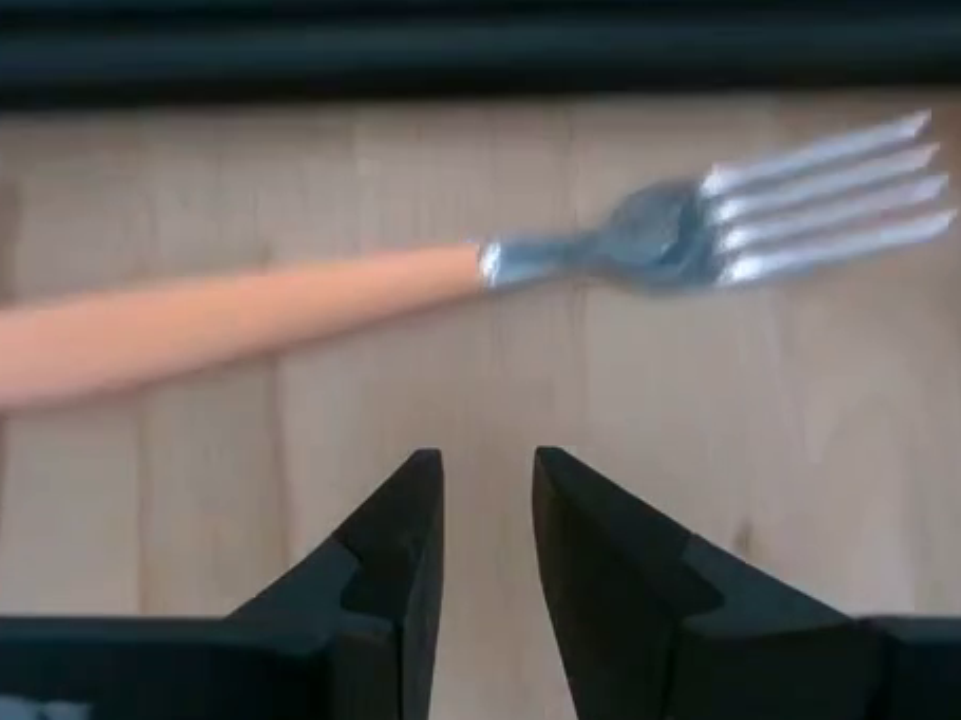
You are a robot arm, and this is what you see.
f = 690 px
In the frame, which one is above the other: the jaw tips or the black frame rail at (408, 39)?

The black frame rail at (408, 39).

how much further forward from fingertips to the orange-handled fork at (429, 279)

43 millimetres.

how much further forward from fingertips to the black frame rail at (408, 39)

51 millimetres.

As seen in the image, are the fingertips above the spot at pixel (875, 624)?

Yep.

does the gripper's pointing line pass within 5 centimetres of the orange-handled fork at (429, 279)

Yep.

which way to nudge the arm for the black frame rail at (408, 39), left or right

Left.

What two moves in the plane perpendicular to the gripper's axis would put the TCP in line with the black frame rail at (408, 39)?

11 millimetres left, 69 millimetres up.

